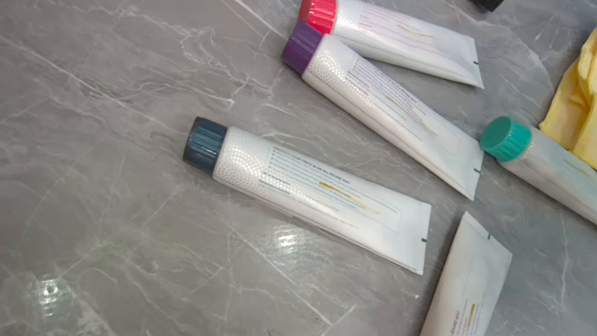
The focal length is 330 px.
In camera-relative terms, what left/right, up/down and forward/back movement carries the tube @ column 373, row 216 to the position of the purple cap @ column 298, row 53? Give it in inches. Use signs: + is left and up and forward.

(1.9, 3.9, 0.2)

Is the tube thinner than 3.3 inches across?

Yes

